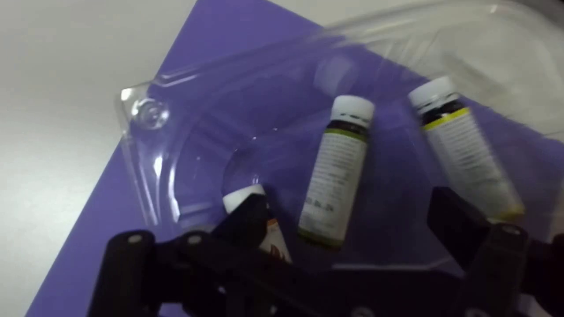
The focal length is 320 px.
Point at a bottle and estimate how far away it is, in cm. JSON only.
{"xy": [339, 161], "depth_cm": 16.3}
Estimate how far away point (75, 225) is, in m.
0.167
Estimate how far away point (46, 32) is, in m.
0.178
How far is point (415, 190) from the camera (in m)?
0.194
